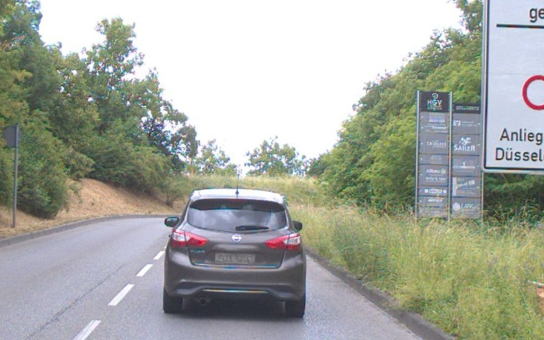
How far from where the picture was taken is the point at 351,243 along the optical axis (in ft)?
57.9

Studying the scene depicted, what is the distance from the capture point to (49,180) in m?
37.9

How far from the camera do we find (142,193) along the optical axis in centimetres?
6266

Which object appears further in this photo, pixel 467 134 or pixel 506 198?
pixel 506 198

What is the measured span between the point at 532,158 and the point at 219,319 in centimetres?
406

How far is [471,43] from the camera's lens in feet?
107

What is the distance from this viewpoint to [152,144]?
2846 inches

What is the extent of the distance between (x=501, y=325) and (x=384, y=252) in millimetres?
6370

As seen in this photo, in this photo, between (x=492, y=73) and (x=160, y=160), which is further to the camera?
(x=160, y=160)

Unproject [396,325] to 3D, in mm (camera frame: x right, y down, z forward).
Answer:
(1480, 1774, 12078)

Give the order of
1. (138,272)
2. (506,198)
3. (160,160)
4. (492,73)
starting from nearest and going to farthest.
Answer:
1. (492,73)
2. (138,272)
3. (506,198)
4. (160,160)

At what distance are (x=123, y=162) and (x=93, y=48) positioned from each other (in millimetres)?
10955

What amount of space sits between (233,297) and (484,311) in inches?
126

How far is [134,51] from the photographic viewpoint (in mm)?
70169

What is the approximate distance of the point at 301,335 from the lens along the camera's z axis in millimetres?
11055

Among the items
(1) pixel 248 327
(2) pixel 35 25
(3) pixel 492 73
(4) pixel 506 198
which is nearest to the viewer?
(3) pixel 492 73

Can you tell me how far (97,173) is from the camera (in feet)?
193

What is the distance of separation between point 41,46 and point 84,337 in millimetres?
36067

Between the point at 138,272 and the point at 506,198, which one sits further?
the point at 506,198

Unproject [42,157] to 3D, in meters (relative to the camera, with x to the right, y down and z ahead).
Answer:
(-8.95, -0.47, 38.78)

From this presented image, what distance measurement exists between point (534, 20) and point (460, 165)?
10.8 metres

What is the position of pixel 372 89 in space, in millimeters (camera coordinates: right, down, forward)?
(3616, -2749, 36474)

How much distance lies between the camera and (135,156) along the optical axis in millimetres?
60261
